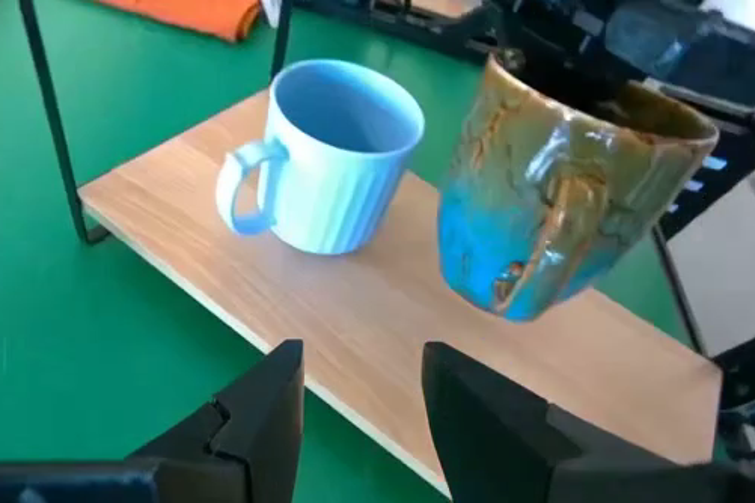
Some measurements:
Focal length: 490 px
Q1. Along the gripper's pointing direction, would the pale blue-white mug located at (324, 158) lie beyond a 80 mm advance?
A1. yep

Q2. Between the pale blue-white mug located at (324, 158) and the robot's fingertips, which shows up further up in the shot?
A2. the pale blue-white mug located at (324, 158)

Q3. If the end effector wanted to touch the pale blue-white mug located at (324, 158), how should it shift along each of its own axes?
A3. left by 9 mm, up by 27 mm, forward by 160 mm

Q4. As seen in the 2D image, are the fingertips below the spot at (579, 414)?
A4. nope

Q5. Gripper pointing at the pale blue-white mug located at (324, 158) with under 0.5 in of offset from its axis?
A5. nope

